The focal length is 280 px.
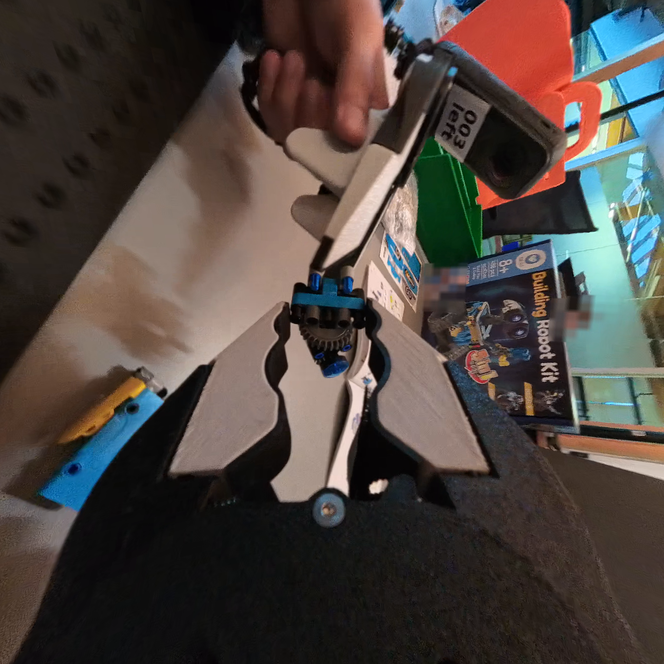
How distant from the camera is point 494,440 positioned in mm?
68

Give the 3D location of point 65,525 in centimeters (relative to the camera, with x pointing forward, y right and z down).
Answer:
(13.4, -12.8, 9.3)

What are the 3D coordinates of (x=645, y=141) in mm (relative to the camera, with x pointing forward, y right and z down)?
(4250, 4788, -2899)

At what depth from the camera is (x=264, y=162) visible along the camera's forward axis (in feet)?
0.845

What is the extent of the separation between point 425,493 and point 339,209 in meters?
0.117

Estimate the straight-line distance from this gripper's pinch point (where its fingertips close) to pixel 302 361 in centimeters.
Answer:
13.8

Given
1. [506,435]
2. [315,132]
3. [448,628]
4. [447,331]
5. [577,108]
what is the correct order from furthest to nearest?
[577,108], [447,331], [315,132], [506,435], [448,628]

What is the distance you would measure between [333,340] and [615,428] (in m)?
1.604

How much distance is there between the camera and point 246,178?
24.0cm

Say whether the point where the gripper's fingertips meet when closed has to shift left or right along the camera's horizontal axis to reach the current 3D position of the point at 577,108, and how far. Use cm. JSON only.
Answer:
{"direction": "right", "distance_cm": 333.8}

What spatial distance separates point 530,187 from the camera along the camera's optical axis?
18.6 cm

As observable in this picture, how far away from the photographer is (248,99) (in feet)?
0.672

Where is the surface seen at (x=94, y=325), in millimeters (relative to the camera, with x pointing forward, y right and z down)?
(149, -127, -4)

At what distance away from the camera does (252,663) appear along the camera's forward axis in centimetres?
3.6

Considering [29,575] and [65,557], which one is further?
[29,575]

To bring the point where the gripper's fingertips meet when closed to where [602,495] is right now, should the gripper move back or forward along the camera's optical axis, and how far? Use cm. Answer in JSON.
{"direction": "forward", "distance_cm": 20.9}

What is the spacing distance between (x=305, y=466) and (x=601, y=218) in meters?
5.942

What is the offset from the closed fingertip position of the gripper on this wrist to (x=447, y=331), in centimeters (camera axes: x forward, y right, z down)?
(38.1, 22.2, 1.3)

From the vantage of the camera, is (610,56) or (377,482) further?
(610,56)

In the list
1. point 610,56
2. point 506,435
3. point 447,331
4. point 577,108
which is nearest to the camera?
point 506,435

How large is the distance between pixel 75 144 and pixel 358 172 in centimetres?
13.3

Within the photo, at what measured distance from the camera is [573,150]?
61.3cm

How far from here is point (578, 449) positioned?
6.640 ft

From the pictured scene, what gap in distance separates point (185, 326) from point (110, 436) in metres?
0.076

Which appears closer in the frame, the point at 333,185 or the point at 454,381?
the point at 454,381

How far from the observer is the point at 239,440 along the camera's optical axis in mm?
68

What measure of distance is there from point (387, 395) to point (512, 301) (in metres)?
0.503
